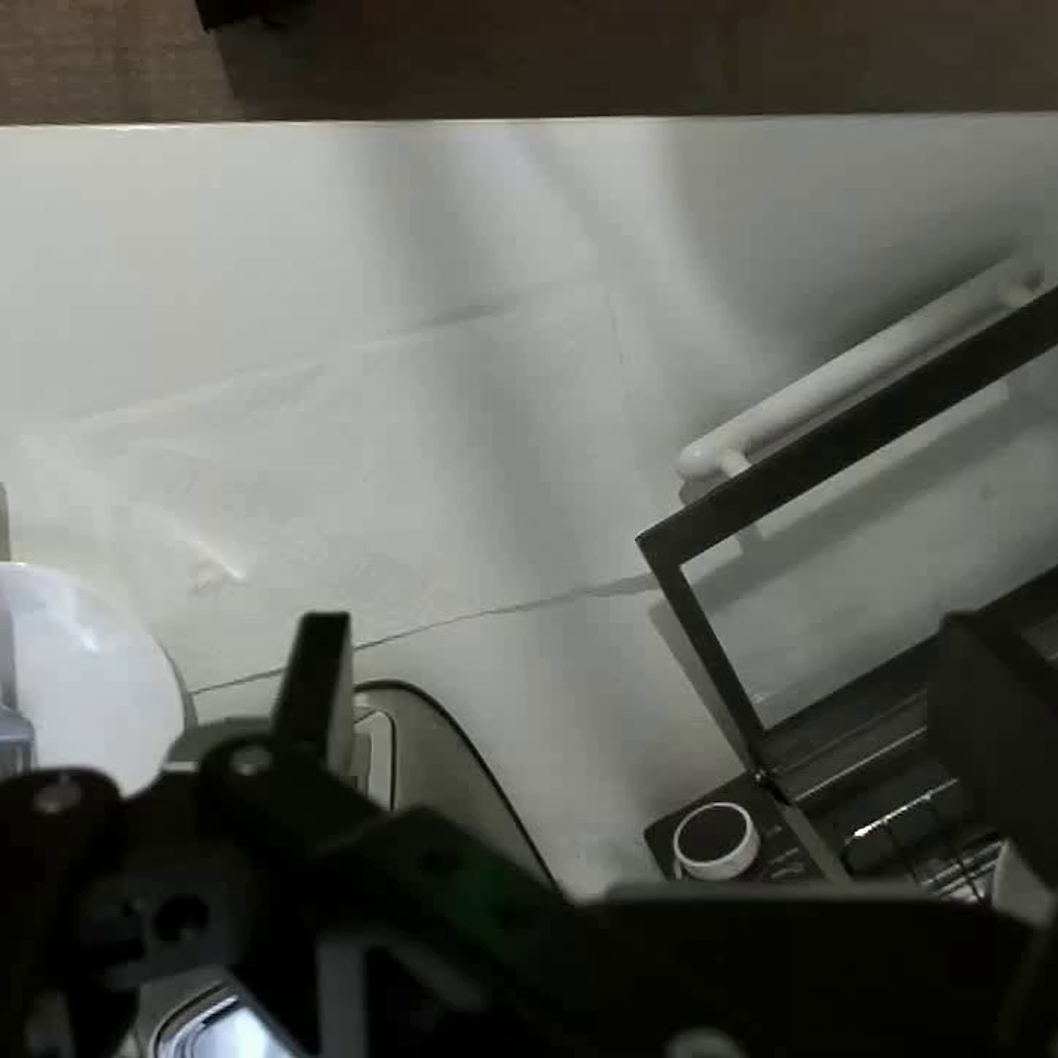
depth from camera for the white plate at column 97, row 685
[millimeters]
About 567mm.
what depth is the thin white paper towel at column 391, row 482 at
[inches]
Maybe 21.7in.
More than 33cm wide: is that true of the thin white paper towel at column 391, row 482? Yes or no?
No.
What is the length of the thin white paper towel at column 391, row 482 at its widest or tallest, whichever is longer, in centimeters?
It comes to about 29.3cm.
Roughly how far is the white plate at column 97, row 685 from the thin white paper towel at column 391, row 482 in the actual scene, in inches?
7.4in
